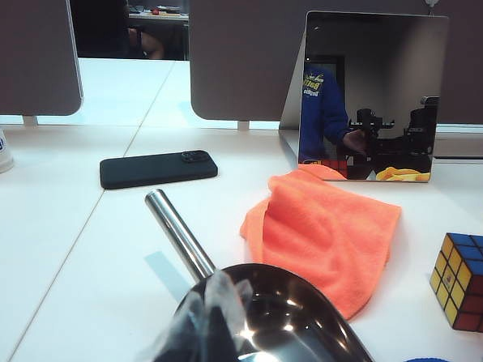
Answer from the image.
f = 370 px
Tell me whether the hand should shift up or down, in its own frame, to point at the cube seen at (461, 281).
down
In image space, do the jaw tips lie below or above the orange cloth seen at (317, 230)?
below
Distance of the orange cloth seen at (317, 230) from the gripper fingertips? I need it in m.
0.298
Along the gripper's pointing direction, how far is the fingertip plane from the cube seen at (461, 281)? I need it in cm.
15.1
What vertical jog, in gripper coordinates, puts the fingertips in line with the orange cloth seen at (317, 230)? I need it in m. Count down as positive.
+0.159
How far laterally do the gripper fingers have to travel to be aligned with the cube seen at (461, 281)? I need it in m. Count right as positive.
+0.184
